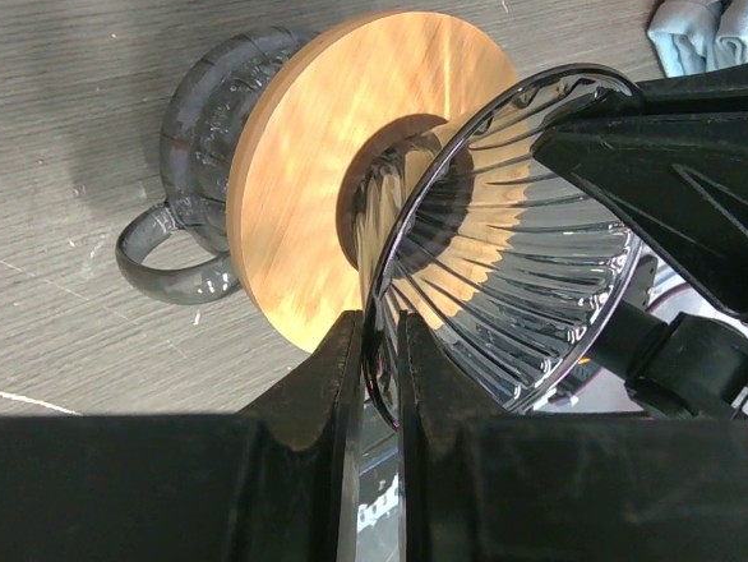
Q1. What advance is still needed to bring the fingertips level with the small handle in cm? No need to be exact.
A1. 3 centimeters

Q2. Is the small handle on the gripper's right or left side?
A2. Left

